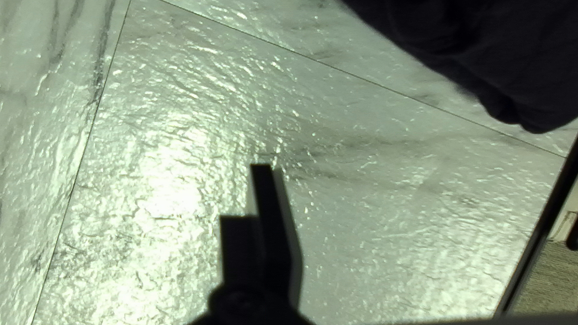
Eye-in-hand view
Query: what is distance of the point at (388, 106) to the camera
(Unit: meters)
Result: 0.334 m or so.
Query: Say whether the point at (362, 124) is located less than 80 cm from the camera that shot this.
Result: Yes
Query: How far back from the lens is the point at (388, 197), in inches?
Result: The depth is 13.9 in.
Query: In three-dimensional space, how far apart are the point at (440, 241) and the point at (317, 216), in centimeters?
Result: Around 9.8 cm.
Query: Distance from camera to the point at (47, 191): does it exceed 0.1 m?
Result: Yes
